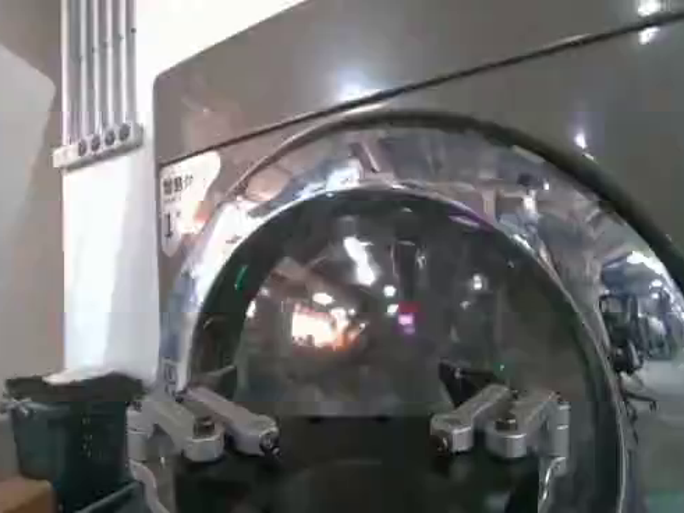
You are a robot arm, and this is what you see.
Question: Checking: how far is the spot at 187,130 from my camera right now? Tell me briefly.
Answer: 570 mm, roughly.

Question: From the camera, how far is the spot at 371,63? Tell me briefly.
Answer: Estimated at 487 mm.

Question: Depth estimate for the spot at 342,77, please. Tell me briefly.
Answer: The depth is 498 mm.

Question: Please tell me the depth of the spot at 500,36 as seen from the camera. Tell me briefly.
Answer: Depth: 445 mm.

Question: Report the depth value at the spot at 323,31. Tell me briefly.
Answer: Around 508 mm.

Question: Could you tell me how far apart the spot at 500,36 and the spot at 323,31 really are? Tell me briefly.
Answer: Estimated: 189 mm.

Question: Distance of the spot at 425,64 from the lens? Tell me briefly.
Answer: Maybe 467 mm.

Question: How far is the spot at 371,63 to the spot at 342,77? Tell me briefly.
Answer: Roughly 34 mm.

